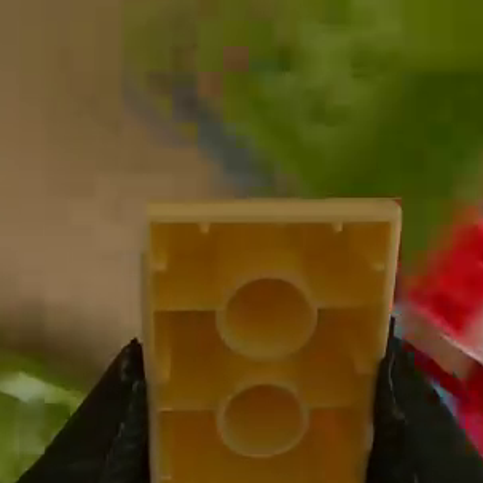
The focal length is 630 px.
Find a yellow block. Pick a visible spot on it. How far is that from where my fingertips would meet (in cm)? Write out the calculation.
Where the fingertips would meet: at (240, 380), depth ≈ 9.5 cm
Yellow block: at (263, 357), depth ≈ 7.9 cm
Ahead = object depth - fingertip depth = 7.9 - 9.5 = -1.6 cm
Right of the fingertips ≈ 0.3 cm
Down from the fingertips ≈ -0.9 cm
Total distance = √(ahead² + right² + down²) = √((-1.6)² + 0.3² + (-0.9)²) = 1.9 cm
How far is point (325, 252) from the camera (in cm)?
7.9
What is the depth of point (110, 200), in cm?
14.3
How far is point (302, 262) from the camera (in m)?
0.08
